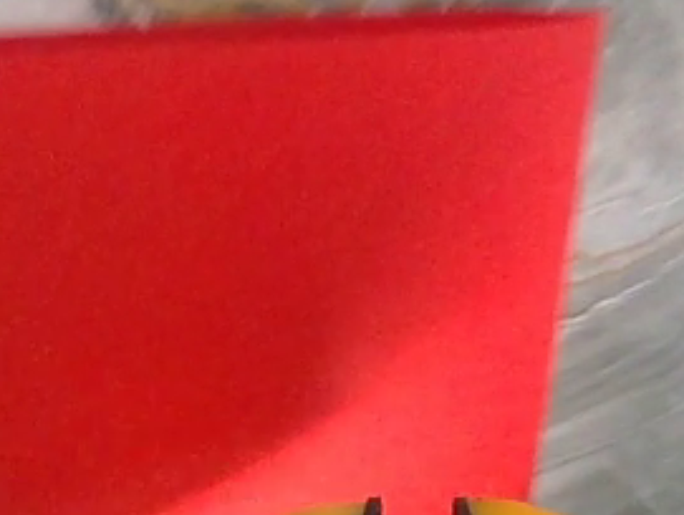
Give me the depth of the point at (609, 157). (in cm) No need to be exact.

12 cm.

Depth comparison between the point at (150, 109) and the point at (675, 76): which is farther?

The point at (675, 76).

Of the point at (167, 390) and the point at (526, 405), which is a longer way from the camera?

The point at (526, 405).

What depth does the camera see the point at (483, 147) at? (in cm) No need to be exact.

11 cm.

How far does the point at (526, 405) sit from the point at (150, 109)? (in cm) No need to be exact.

7 cm.

